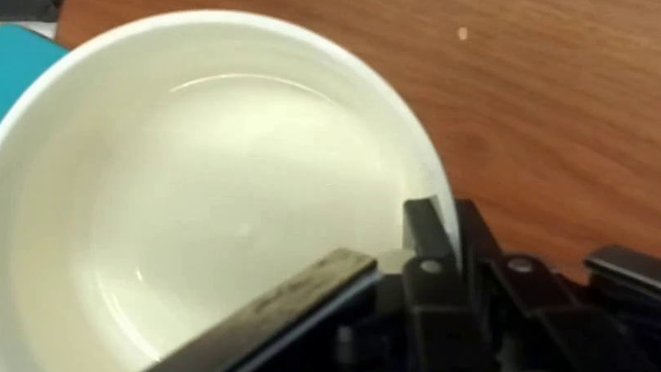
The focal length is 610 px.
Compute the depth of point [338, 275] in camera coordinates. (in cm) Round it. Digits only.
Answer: 12
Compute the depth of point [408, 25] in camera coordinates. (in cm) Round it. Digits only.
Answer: 28
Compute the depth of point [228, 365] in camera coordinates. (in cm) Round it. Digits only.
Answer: 9
